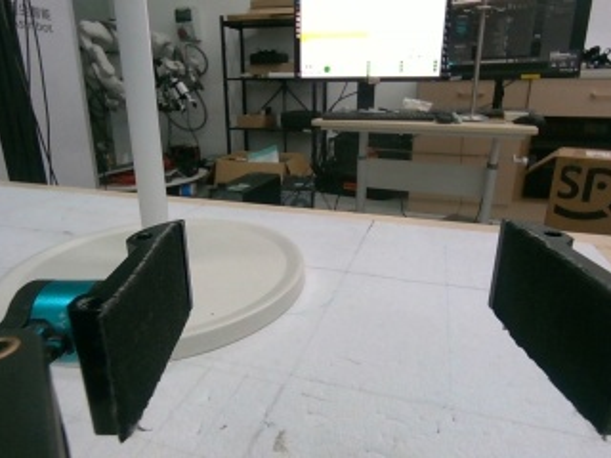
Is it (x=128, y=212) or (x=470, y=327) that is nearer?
(x=470, y=327)

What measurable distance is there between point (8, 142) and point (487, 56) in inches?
68.09

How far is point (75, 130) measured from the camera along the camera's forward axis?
218.9cm

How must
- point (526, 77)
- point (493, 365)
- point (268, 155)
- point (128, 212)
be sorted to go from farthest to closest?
point (268, 155)
point (526, 77)
point (128, 212)
point (493, 365)

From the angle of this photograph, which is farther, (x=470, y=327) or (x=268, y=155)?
(x=268, y=155)

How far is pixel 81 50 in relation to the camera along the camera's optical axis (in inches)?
93.62

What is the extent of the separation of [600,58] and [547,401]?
2.697m

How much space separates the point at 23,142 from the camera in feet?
4.158

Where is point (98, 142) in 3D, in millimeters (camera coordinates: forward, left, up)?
(2663, 1346, 564)

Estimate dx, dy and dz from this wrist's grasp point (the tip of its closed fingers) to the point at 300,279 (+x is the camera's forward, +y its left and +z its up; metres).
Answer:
(0.174, 0.010, -0.028)

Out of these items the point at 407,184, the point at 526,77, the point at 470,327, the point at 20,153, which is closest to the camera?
the point at 470,327

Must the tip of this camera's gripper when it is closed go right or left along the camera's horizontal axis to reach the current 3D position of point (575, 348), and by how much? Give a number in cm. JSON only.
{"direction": "right", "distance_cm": 4.2}

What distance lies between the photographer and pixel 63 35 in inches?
81.82

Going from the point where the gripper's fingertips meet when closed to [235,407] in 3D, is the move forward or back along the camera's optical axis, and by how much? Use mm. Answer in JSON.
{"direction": "forward", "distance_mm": 73}

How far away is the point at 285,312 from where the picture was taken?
26.3cm

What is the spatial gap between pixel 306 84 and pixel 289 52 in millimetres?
267

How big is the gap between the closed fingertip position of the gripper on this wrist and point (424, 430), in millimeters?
109

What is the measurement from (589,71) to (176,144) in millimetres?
2928

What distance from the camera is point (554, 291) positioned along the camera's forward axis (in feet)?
0.265

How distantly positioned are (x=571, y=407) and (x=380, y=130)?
4.686 ft

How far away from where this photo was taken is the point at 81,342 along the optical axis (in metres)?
0.063

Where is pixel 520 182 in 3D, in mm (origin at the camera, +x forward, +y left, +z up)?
(2272, -1168, 254)

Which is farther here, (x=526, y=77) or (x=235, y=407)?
(x=526, y=77)

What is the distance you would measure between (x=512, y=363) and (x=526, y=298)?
0.151m

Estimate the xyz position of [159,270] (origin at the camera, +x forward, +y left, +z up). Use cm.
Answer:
(8.5, 3.0, -0.8)

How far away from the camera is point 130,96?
0.866 feet

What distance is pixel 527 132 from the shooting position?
136.5cm
